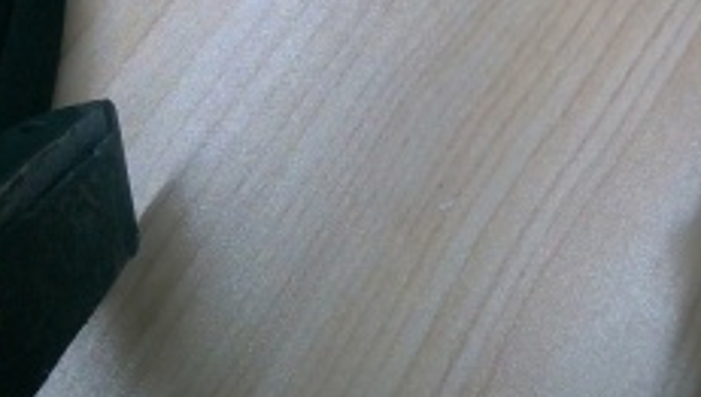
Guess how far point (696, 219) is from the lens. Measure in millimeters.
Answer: 94
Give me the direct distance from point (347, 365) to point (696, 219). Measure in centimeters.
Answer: 5.5
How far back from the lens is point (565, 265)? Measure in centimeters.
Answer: 9.4
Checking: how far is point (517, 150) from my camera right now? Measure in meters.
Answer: 0.100
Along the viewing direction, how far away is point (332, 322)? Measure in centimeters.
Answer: 9.5
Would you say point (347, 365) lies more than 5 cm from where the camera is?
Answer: yes
